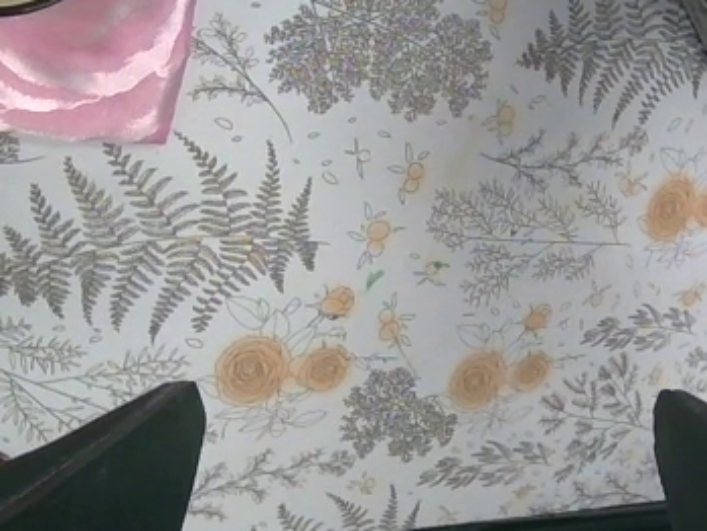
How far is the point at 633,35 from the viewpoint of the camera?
44.9 cm

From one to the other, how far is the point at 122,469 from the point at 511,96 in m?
0.36

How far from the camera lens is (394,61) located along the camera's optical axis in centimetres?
39.5

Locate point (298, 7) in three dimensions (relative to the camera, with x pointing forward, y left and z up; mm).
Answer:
(367, 24, 116)

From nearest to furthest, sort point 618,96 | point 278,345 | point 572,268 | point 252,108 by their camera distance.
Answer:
1. point 252,108
2. point 278,345
3. point 618,96
4. point 572,268

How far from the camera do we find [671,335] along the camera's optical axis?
553mm

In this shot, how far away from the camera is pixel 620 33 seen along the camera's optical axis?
1.458ft

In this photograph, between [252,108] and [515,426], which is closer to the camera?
[252,108]

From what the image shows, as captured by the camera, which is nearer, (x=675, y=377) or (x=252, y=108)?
(x=252, y=108)

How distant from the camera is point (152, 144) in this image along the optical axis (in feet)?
1.19

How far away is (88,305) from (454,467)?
0.26 meters

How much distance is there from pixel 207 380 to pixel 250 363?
0.075 ft

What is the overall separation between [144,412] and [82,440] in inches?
0.57

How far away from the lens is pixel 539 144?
448 millimetres

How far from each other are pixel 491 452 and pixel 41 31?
0.36 m

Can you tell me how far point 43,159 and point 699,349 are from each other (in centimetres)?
46.3

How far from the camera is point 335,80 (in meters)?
0.39

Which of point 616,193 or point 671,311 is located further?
point 671,311

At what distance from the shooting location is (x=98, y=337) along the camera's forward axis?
15.03 inches

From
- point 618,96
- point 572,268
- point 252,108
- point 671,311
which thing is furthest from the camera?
point 671,311

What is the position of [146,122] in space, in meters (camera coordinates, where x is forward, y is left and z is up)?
(0.346, 0.086, 0.059)

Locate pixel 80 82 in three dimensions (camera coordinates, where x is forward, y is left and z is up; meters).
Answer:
(0.328, 0.107, 0.072)

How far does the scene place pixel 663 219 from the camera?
510 millimetres
